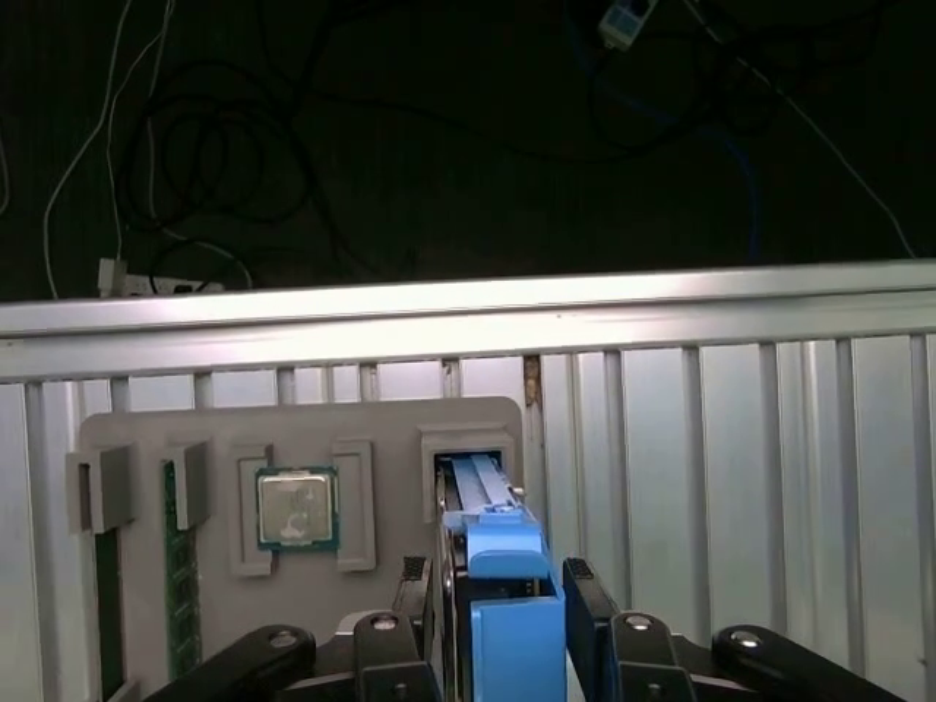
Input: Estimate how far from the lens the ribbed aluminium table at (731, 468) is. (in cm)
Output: Approximately 29.1 centimeters.
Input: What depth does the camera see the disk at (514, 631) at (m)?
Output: 0.122 meters, roughly.
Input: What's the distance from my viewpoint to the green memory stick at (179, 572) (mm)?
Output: 252 millimeters from the camera.
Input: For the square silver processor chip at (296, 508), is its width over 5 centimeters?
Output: No.
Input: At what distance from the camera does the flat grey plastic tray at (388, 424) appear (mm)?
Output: Roughly 275 millimeters.
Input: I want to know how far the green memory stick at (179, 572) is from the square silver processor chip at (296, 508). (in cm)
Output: About 5.7 centimeters, straight-line.
